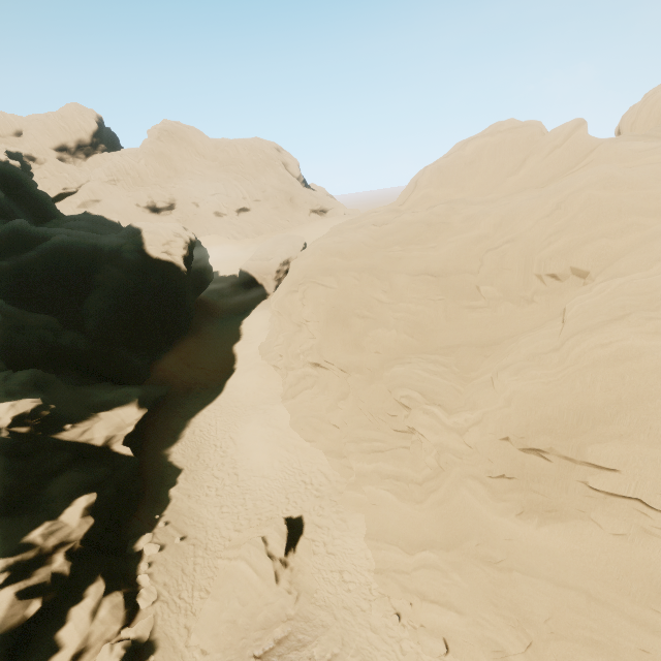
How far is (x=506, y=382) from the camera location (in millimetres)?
11273

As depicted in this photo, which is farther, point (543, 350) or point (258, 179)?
point (258, 179)

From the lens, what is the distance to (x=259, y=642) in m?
11.8

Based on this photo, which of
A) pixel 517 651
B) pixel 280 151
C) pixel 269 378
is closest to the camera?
pixel 517 651

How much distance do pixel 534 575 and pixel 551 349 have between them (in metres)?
7.19

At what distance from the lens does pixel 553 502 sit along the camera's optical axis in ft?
35.2

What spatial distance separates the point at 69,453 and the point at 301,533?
12501 millimetres

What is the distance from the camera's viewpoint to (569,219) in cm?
1293

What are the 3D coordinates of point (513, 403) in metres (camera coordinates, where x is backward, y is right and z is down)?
(-10.94, 6.07, 2.41)

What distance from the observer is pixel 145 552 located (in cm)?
1505

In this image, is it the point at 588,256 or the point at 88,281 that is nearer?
the point at 588,256

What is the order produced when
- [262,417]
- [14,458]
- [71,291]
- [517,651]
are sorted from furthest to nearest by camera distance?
1. [71,291]
2. [262,417]
3. [14,458]
4. [517,651]

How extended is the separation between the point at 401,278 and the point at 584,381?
387 inches

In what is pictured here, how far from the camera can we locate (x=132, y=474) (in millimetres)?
18344

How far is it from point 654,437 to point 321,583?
12421mm

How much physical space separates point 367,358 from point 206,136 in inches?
3040

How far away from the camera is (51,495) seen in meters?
14.7

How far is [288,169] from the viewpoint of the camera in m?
74.3

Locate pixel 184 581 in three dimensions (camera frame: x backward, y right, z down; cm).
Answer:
(-1406, -622, 1070)

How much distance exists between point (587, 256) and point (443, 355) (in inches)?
256

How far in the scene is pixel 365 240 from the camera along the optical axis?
20141 mm

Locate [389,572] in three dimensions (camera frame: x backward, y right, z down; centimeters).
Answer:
(-1290, 232, 945)

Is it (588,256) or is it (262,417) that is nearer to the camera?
(588,256)
